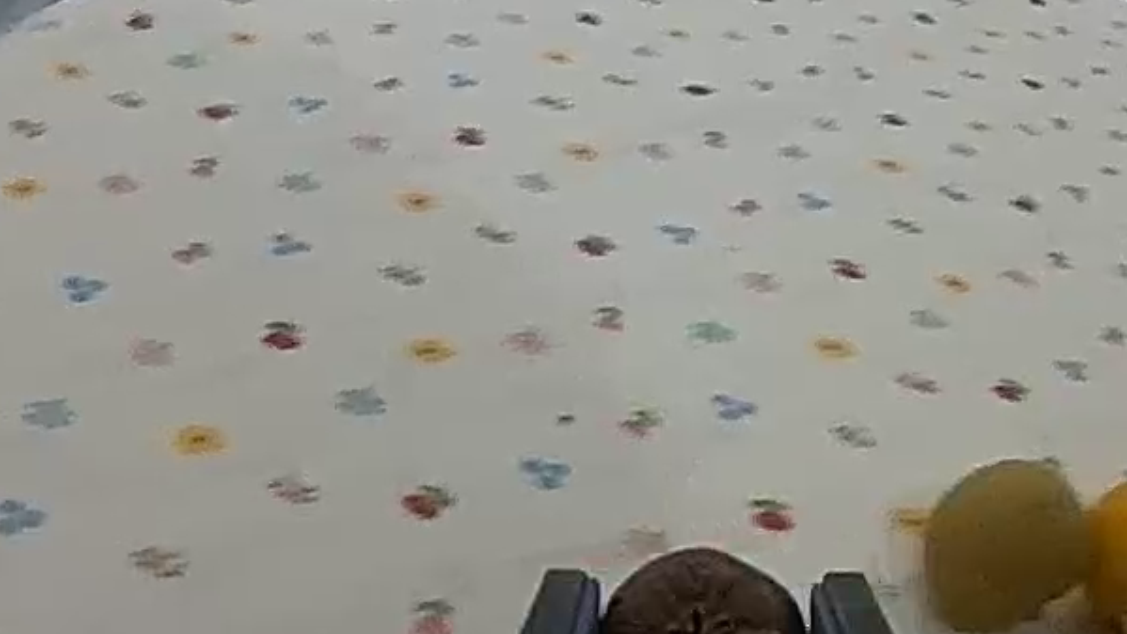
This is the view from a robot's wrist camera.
**The greenish fruit located at <1005, 533> — how wide is it in reality (m)? Tell me briefly.**
Something like 0.028 m.

